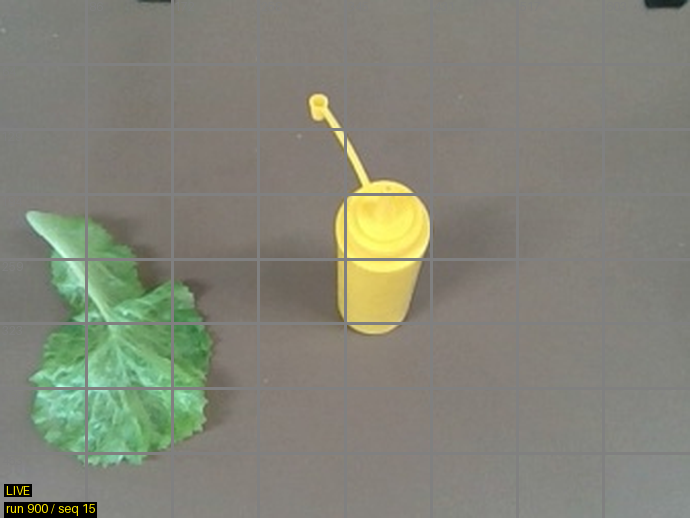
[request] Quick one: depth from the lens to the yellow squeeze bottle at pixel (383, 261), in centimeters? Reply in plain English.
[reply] It's roughly 39.1 cm from the lens.
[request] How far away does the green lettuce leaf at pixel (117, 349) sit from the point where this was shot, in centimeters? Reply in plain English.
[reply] Somewhere near 49.1 cm.
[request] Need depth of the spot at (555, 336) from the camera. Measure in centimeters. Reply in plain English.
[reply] I'd say 51.7 cm.
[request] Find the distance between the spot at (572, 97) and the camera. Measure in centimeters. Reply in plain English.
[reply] Estimated at 58.2 cm.
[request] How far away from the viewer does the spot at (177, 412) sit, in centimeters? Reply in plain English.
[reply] Approximately 48.7 cm.
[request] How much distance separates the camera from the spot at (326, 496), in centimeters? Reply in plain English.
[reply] 48.0 cm.
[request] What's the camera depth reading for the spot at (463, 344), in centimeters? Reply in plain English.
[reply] 51.5 cm.
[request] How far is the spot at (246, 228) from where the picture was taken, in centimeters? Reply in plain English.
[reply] The camera is 54.4 cm from the spot at (246, 228).
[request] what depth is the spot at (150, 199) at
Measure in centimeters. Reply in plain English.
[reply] Estimated at 55.1 cm.
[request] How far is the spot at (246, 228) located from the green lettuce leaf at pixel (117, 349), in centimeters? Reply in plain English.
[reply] Close to 11.9 cm.
